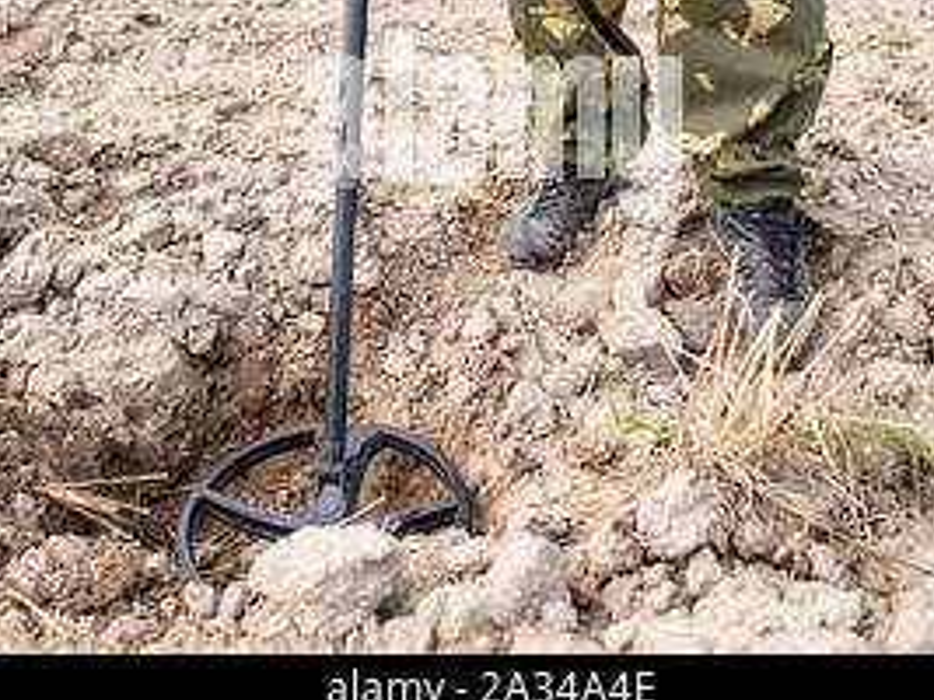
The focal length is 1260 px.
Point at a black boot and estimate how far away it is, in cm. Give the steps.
Location: (767, 264)
Edges: (746, 208), (806, 362)
Span in the image = √((806 − 746)² + (362 − 208)²) = 165 px
True span ≈ 17.7 cm
Depth = focal length × true span ÷ span in the image = 1260 × 17.7 ÷ 165 = 135.2 cm
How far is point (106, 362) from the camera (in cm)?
127.3
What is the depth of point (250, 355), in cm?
135.1
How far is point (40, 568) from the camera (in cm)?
103.6
